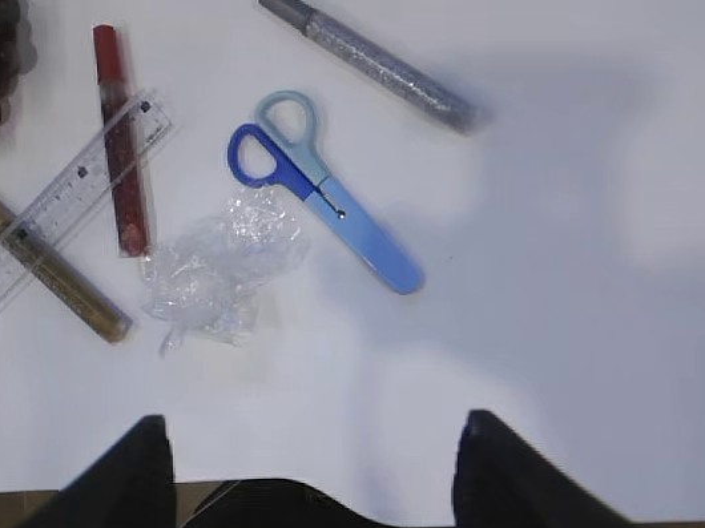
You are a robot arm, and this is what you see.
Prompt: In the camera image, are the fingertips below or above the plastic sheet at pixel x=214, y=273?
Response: In the camera image, the fingertips are below the plastic sheet at pixel x=214, y=273.

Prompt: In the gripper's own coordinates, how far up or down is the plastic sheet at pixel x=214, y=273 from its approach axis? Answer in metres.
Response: In the end effector's frame, the vertical correction needed to align with the plastic sheet at pixel x=214, y=273 is 0.052 m down.

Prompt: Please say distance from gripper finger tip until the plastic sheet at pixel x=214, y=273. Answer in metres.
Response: Right now, the plastic sheet at pixel x=214, y=273 is 0.213 m from the gripper tips.

